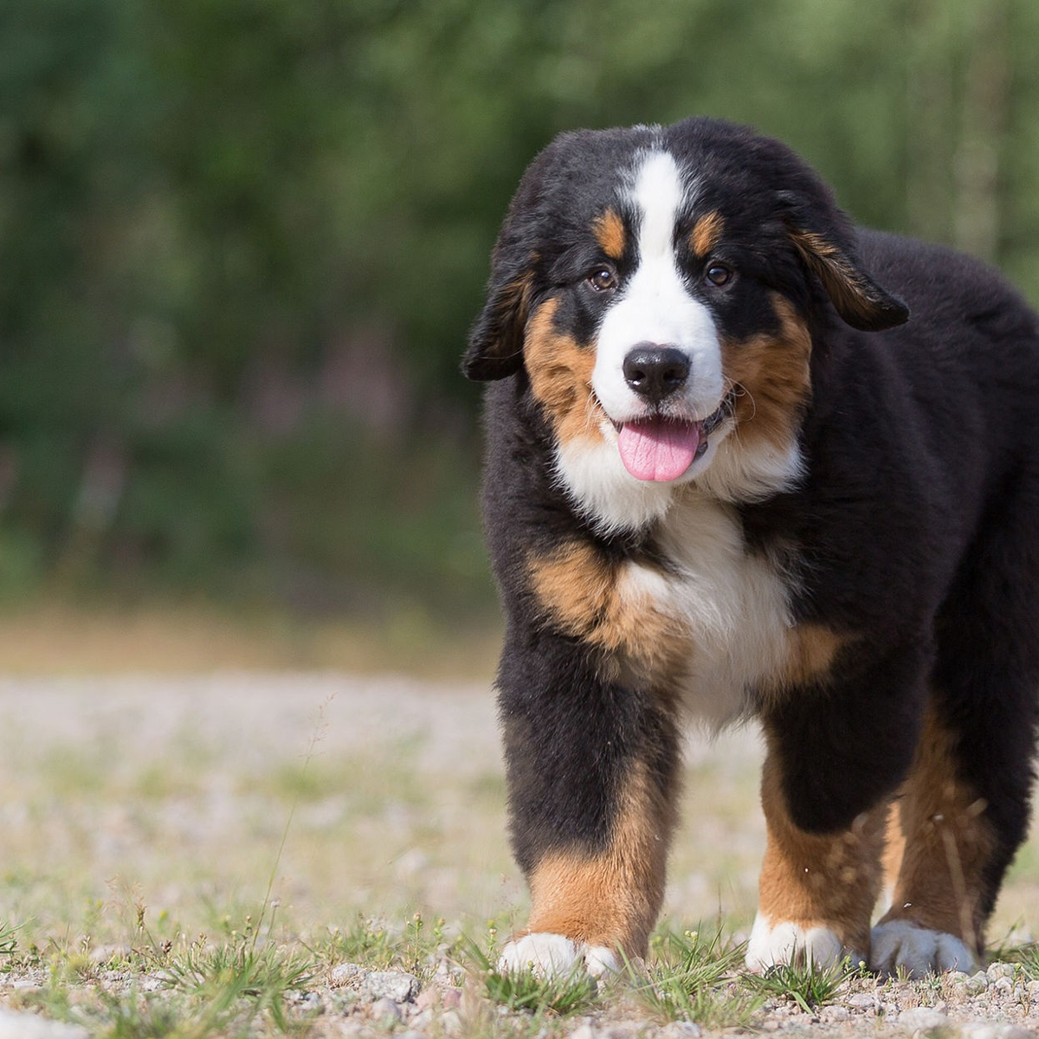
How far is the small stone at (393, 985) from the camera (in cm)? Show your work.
Endpoints: (360, 983), (419, 989)
Physical size ≈ 12.0 cm
Apparent size = sqrt((419 - 360)^2 + (989 - 983)^2) = 59 px
Focal length ≈ 1830 px
Distance from the camera = focal length * physical size / apparent size = 1830 * 12.0 / 59 = 372.2 cm
